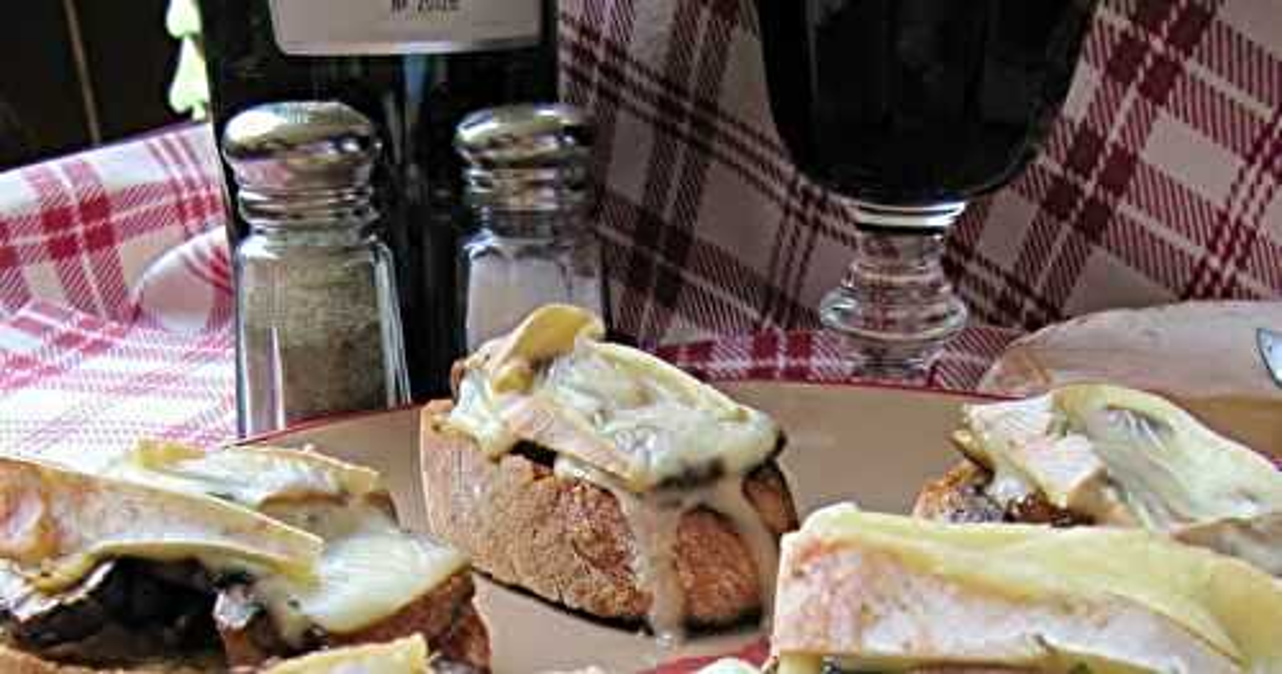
Need the farther of the open-faced sandwich seen at x=606, y=480 and the ground pepper in shaker seen at x=311, y=267 from the camera.
a: the open-faced sandwich
b: the ground pepper in shaker
Answer: b
gripper aperture needed for the ground pepper in shaker seen at x=311, y=267?
a: 0.016 meters
b: 0.026 meters
c: 0.040 meters
d: 0.063 meters
Answer: c
How wide is the open-faced sandwich seen at x=606, y=480 from the gripper's point of view?
a: 0.034 meters
b: 0.059 meters
Answer: b
How wide does the hand have to open to take the metal shaker cap seen at x=303, y=162?
a: 0.038 meters
b: 0.164 meters
c: 0.079 meters
d: 0.018 meters
Answer: a
Let me know the length of the open-faced sandwich seen at x=606, y=480.
a: 0.083 meters
b: 0.140 meters
Answer: a
i need the depth for the crusty bread crust seen at x=585, y=534
a: 0.296 meters
b: 0.151 meters
c: 0.581 meters
Answer: c
